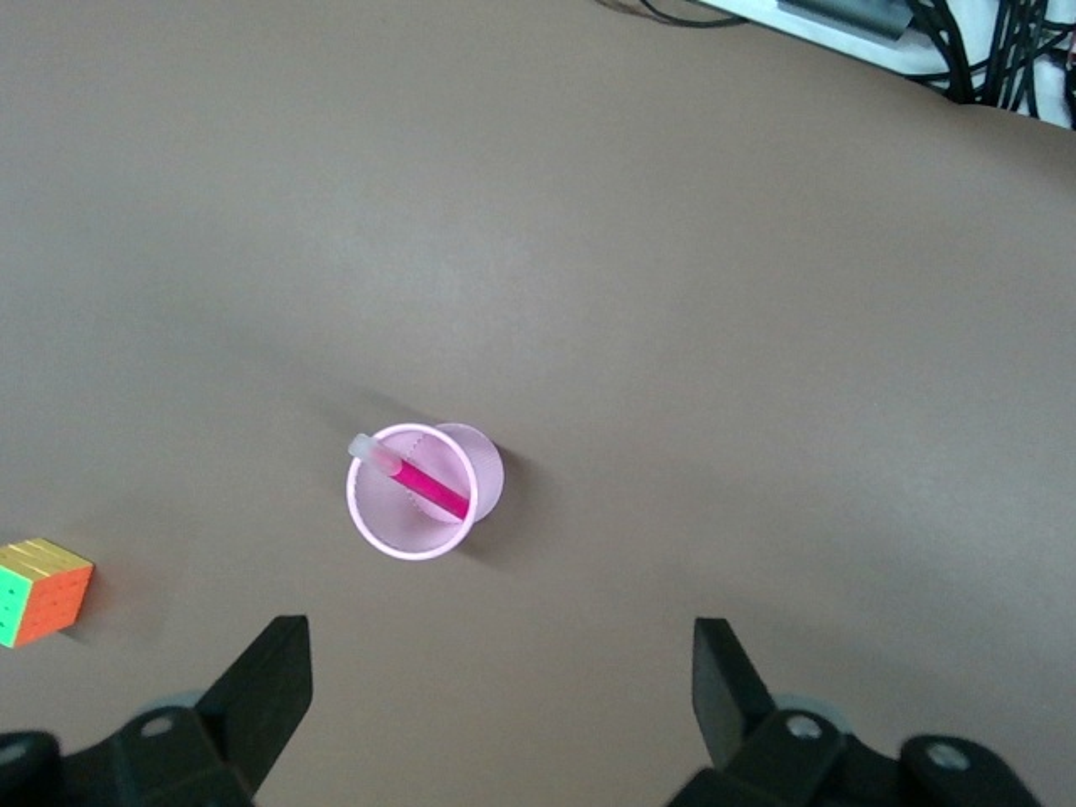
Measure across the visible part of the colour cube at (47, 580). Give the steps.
Real size ≈ 8.1 cm
Edges: (47, 540), (47, 634)
Size in pixels = 634 - 540 = 94 px
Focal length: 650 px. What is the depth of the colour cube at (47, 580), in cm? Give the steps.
Distance from the camera = focal length × real size / size in pixels = 650 × 8.1 / 94 = 56.0 cm
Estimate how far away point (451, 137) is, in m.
0.515
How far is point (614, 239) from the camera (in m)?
0.498
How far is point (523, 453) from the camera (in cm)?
51.2
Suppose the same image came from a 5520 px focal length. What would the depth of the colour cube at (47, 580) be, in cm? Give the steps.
Distance from the camera = focal length × real size / size in pixels = 5520 × 8.1 / 94 = 475.7 cm
